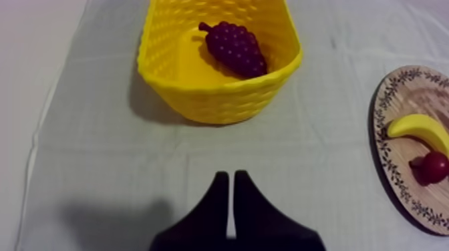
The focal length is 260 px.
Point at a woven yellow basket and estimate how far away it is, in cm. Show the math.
Location: (220, 100)
Edges: (137, 62), (301, 62)
Size in the image = 301 − 137 = 164 px
Physical size ≈ 18.6 cm
Distance from the camera = focal length × physical size / size in the image = 260 × 18.6 / 164 = 29.5 cm
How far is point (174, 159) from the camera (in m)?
0.349
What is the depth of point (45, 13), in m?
0.362
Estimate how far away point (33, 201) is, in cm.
32.0
